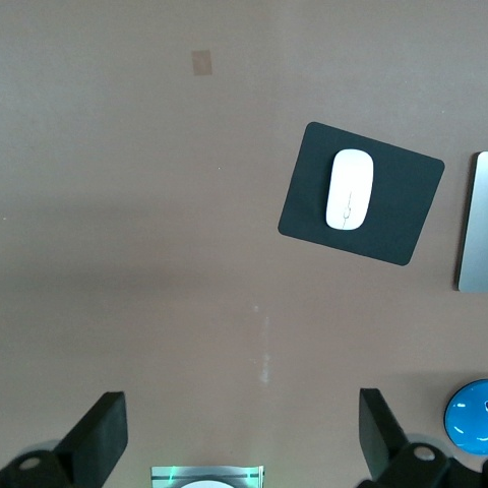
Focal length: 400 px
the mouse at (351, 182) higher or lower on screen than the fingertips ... higher
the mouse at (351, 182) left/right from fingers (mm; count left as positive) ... -121
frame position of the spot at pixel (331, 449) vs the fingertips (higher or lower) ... lower
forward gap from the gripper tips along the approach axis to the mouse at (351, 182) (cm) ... 38.6
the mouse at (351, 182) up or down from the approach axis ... up
